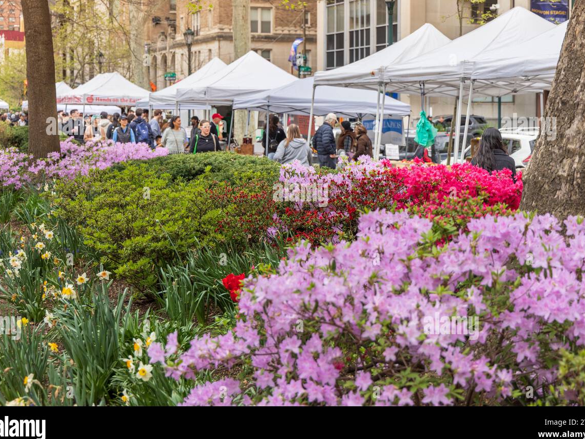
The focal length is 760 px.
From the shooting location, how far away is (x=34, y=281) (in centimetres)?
668

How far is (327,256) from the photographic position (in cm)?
317

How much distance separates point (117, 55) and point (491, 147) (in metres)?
58.0

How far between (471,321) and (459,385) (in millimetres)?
601

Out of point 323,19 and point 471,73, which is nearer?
point 471,73

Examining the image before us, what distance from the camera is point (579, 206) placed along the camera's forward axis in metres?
4.05

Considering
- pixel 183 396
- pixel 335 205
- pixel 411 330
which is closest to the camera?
pixel 411 330

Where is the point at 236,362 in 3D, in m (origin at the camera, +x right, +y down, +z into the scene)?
(-0.24, 0.62, 3.29)

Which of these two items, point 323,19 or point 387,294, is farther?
point 323,19

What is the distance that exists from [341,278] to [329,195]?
450cm

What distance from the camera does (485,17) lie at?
1390 inches

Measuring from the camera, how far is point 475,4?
43543mm

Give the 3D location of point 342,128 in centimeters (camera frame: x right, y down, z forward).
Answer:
(118, -216, 1795)

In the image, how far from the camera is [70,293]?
512 centimetres

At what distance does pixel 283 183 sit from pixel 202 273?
176 cm

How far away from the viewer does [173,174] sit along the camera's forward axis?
11.2 m

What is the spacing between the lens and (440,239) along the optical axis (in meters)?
3.50

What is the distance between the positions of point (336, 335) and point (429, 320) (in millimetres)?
376

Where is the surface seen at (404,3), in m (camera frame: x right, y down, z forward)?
(6.33, -12.16, 42.77)

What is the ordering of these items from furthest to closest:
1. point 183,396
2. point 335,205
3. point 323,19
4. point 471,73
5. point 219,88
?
point 323,19, point 219,88, point 471,73, point 335,205, point 183,396

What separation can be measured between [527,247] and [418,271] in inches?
19.8

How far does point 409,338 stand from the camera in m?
2.65

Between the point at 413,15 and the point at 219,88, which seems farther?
the point at 413,15
